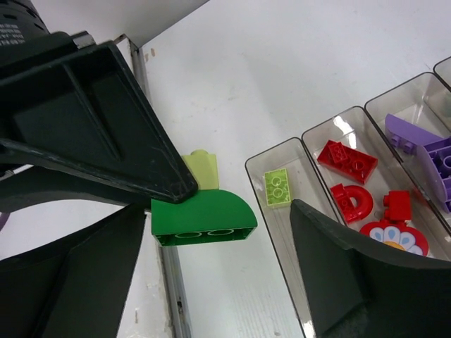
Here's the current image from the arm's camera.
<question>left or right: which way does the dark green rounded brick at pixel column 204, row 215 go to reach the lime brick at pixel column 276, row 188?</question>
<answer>right</answer>
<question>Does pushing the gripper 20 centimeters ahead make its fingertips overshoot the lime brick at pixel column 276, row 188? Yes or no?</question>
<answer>yes</answer>
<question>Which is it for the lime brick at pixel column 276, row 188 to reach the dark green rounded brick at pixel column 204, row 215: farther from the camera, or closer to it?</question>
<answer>closer</answer>
